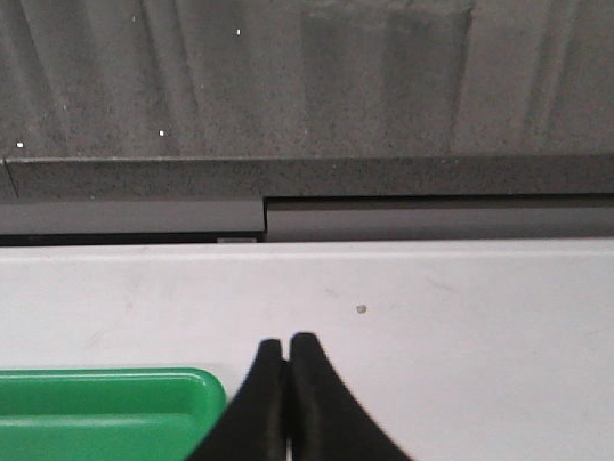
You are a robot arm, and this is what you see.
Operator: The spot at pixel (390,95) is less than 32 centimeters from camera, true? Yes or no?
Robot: No
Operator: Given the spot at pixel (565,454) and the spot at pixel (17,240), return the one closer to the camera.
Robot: The spot at pixel (565,454)
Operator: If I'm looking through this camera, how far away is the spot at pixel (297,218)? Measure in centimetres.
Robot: 54.8 centimeters
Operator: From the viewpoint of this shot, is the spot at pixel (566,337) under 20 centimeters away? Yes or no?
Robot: No
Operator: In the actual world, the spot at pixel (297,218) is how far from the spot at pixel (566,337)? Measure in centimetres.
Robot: 25.1 centimeters
